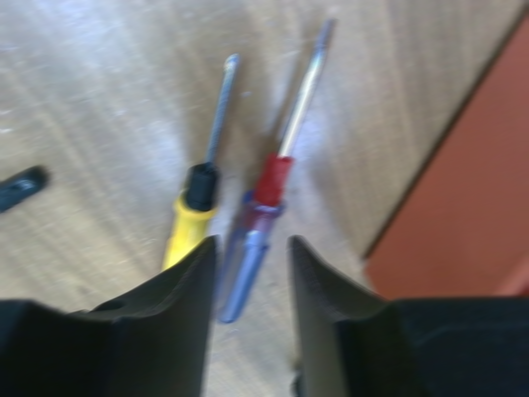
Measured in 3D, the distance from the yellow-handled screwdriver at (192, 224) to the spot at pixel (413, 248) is 10.5 centimetres.
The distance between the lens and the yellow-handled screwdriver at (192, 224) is 14.9 centimetres.
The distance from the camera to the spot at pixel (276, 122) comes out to 14.7 centimetres.
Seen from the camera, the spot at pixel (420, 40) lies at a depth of 13.6 centimetres.
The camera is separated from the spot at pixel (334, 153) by 15.7 centimetres.
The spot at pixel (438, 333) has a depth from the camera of 3.2 centimetres.
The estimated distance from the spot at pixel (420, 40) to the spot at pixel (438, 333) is 14.0 centimetres.
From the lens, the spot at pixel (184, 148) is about 14.8 centimetres away.
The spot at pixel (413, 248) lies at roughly 15.3 centimetres from the camera.
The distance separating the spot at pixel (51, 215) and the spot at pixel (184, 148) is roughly 7.5 centimetres.
